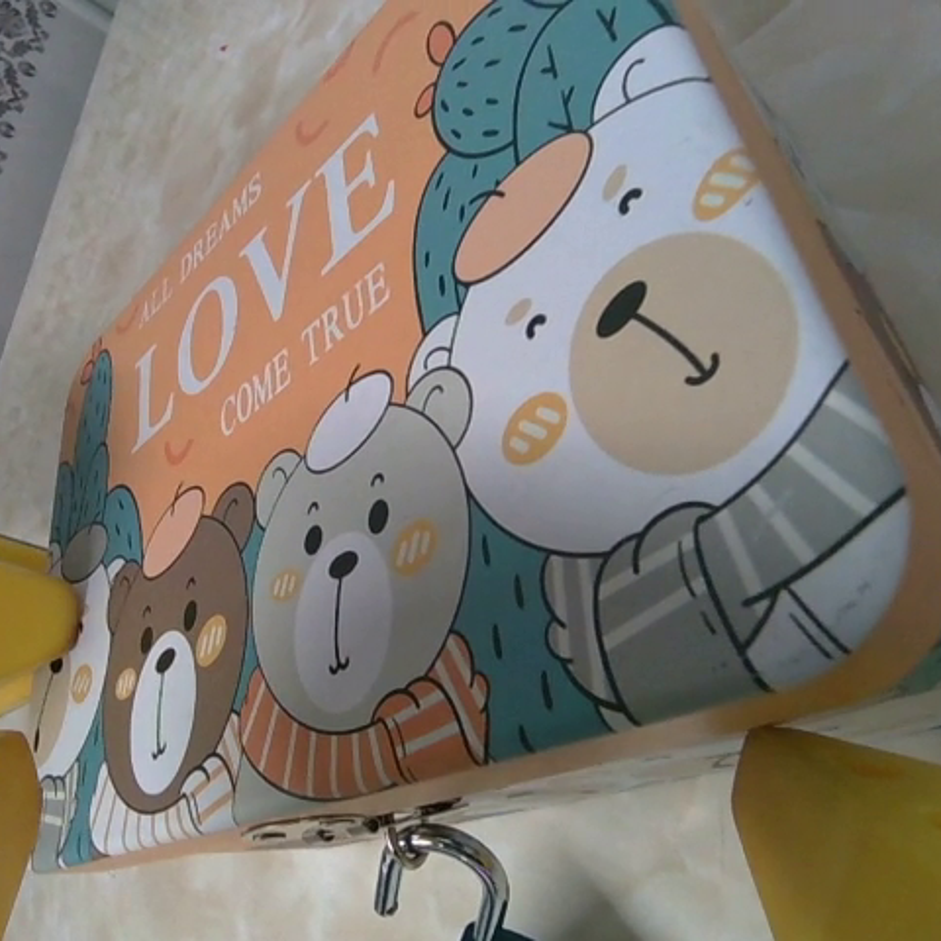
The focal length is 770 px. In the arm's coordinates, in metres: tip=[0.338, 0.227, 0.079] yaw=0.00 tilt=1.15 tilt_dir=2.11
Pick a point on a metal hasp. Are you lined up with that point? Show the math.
Metal hasp: at (424, 841)
Spot straight below the gripper: (387, 770)
Offset right in the picture ≈ -0.020 m (measured parallel to the ground, though from here the point appears right of the landing spot)
Offset up in the picture ≈ -0.007 m
Picture right, in the arm's axes = (cos(yaw), sin(yaw)) = (cos(0.00), sin(0.00)) = (1.000, 0.000)
Picture up, in the arm's axes = (-sin(yaw), cos(yaw)) = (0.000, 1.000)
Move = offset right × picture right + offset up × picture up = -0.020 × (1.000, 0.000) + (-0.007) × (0.000, 1.000) = (-0.020, -0.007) m
New position = tip + move = (0.338, 0.227) + (-0.020, -0.007) = (0.318, 0.220) m
Distance to move = √((-0.020)² + (-0.007)²) = 0.021 m
Lined up (within 0.02 m)? 0.021 ≥ 0.02, so no
